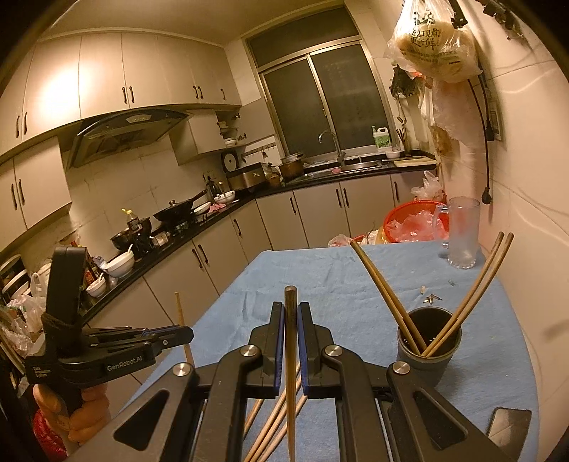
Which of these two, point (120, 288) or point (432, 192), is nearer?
point (120, 288)

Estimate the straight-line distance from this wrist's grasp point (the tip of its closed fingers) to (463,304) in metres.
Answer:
0.209

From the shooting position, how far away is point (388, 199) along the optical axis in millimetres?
1379

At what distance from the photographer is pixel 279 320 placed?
103mm

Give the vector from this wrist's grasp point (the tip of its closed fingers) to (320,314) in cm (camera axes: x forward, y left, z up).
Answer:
(29.7, -6.5, -9.2)

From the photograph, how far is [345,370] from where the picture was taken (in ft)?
0.225

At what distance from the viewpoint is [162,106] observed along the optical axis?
1.120 m

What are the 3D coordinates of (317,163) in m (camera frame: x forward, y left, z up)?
(2.029, -0.297, 0.863)

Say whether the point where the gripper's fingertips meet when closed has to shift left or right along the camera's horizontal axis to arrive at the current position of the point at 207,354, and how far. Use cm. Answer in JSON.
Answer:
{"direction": "left", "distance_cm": 16.8}

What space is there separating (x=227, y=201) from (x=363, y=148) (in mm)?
1334

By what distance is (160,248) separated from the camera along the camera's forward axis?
1061 millimetres

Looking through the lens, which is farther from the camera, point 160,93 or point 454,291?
point 160,93

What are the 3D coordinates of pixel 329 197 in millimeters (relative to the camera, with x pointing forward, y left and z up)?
(1555, -309, 396)

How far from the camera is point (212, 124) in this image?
1.671 metres

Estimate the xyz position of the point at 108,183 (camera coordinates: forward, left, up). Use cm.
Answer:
(112.4, 128.6, 48.3)

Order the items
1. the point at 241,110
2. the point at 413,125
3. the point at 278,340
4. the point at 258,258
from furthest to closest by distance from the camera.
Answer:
the point at 241,110 → the point at 413,125 → the point at 258,258 → the point at 278,340

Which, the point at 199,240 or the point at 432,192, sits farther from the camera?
the point at 199,240

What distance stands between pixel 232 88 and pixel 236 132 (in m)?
0.519

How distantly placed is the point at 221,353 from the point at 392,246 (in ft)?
1.685

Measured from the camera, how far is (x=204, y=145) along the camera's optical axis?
1607mm

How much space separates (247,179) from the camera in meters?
1.697

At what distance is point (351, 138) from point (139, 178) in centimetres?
190.0

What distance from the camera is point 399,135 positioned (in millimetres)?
1522

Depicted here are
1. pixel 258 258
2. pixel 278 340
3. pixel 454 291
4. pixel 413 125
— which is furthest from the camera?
pixel 413 125

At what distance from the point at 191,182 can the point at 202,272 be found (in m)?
1.025

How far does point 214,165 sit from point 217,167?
0.145 ft

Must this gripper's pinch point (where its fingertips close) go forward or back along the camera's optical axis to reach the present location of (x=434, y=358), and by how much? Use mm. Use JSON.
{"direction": "forward", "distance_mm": 42}
